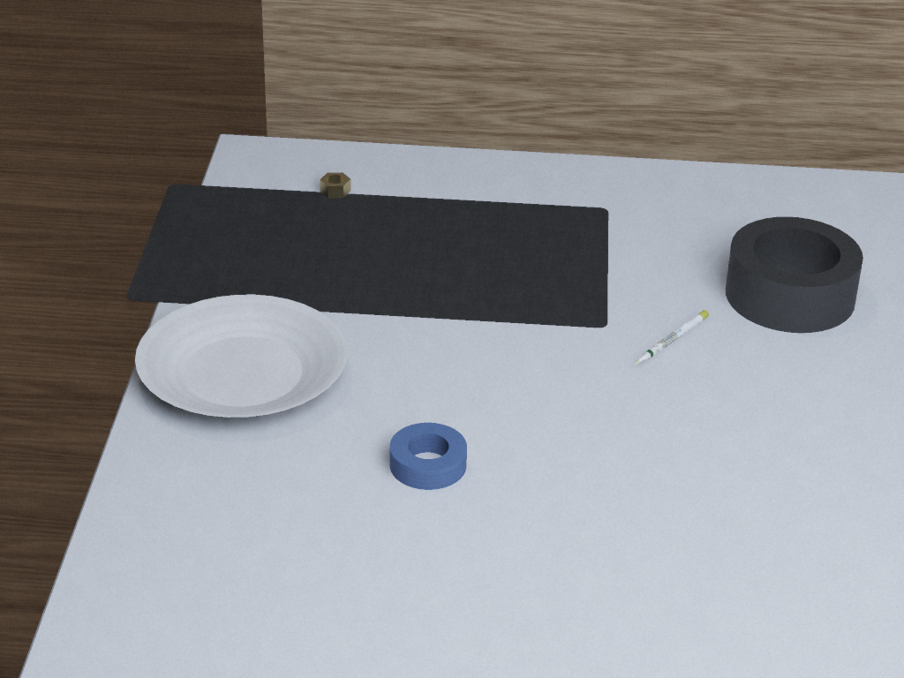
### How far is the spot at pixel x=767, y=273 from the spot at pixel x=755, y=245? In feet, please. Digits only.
0.2

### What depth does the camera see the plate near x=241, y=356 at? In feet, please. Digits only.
5.2

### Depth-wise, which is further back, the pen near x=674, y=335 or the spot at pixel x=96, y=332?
spot at pixel x=96, y=332

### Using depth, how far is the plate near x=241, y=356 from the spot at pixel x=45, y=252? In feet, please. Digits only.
5.8

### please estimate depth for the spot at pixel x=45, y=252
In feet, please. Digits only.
10.7

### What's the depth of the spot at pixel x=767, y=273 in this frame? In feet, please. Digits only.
5.3

